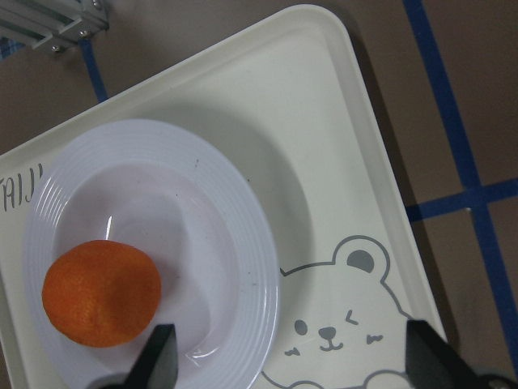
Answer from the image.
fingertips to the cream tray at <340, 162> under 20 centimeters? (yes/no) yes
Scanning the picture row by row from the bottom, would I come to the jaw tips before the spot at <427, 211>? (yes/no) yes
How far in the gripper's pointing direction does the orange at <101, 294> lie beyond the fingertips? about 3.0 inches
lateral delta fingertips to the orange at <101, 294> 4.4 inches to the left
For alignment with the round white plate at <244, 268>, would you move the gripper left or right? left
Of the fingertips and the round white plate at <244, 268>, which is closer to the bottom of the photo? the fingertips
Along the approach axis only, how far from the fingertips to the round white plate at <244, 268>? about 3.5 inches
